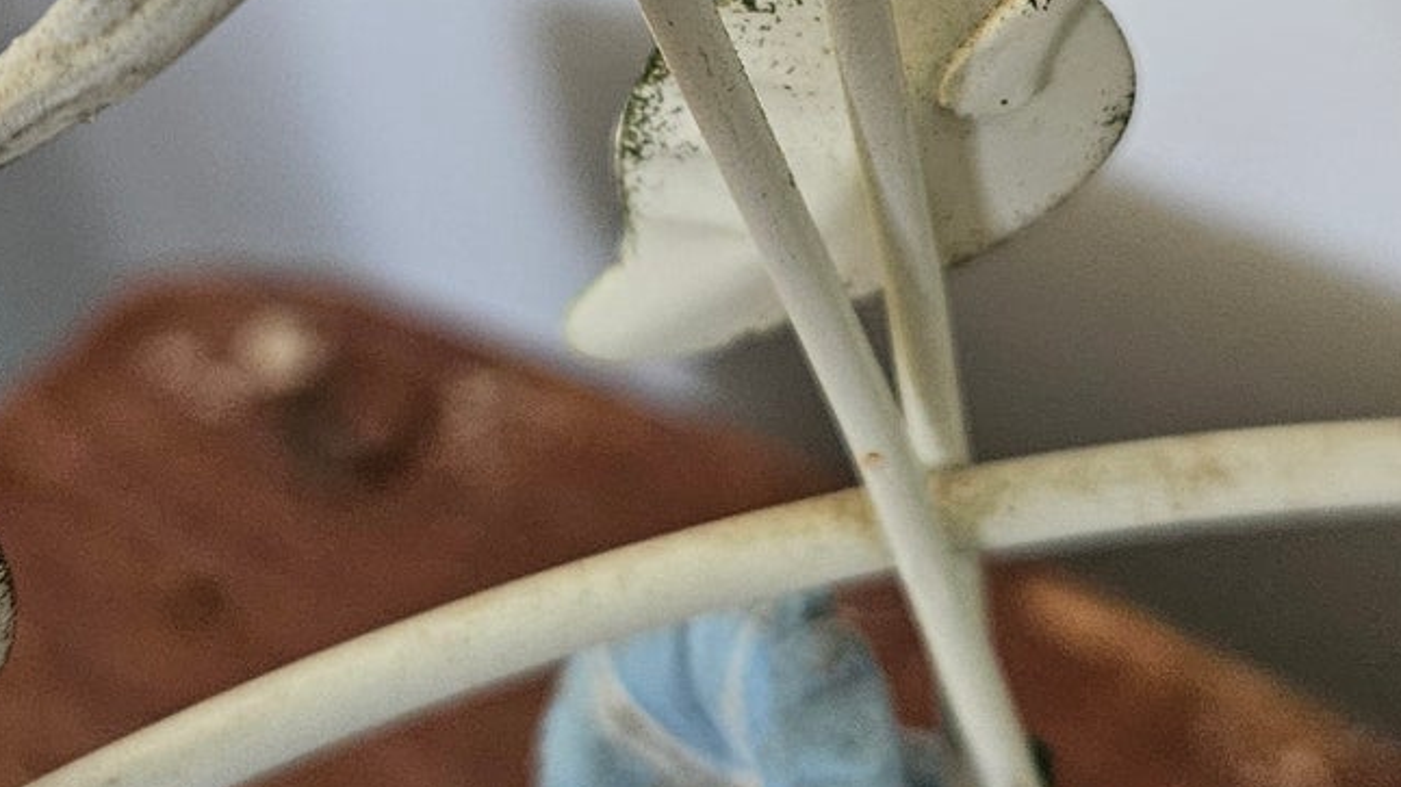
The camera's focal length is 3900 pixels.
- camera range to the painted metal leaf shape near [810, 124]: 27.5 centimeters.
